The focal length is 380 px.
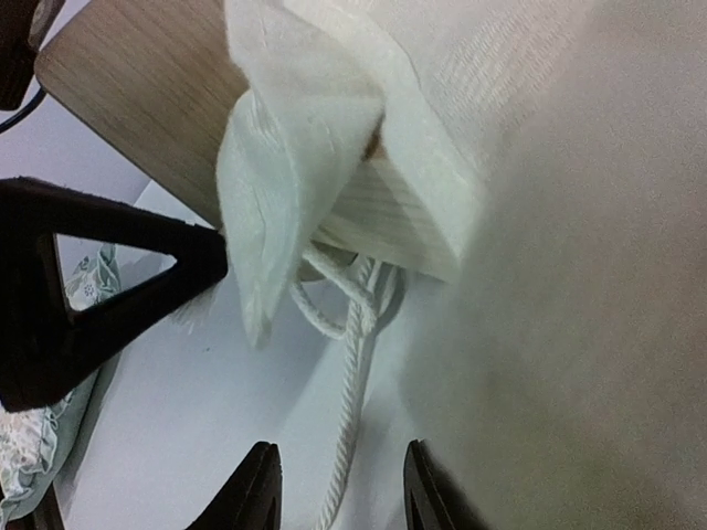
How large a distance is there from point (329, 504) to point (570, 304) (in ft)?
0.34

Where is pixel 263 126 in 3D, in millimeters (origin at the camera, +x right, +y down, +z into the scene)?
(-18, -30, 76)

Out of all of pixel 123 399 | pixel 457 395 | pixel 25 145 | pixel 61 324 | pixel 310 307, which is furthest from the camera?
pixel 25 145

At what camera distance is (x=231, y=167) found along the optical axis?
0.287ft

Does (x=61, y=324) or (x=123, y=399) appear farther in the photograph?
(x=123, y=399)

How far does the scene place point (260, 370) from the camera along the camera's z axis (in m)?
0.17

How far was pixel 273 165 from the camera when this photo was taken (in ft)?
0.24

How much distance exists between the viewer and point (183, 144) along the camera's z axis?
116 millimetres

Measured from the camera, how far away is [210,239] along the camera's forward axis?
0.392 ft

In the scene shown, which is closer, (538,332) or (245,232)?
(245,232)

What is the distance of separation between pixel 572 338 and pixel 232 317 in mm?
169

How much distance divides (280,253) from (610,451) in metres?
0.10

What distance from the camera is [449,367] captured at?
12.3 cm

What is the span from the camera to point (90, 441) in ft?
0.76

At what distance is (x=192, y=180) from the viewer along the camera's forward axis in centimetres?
12.1

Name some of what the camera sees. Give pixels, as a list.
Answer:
- loose white cord (354, 364)

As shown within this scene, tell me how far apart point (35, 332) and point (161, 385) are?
0.14 m

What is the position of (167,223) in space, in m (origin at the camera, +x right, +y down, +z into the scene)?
(-0.055, -0.013, 0.107)
